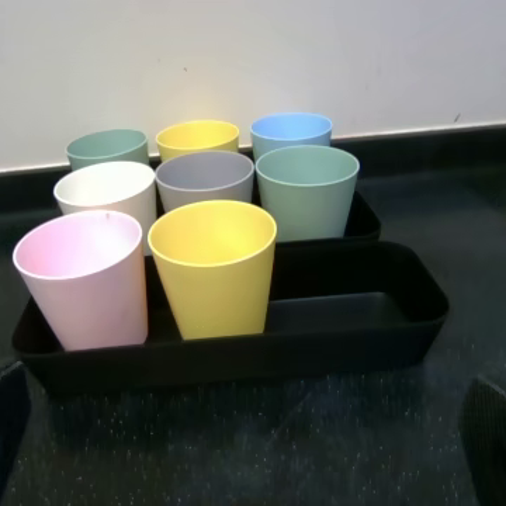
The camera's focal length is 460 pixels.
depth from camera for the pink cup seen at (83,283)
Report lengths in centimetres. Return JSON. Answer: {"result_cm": 25.0}
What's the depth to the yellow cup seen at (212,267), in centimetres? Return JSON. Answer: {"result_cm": 24.2}
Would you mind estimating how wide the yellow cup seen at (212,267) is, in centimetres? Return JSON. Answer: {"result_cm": 6.6}
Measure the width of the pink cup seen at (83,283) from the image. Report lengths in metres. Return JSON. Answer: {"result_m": 0.067}
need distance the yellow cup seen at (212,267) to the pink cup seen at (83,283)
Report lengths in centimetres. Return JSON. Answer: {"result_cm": 7.2}
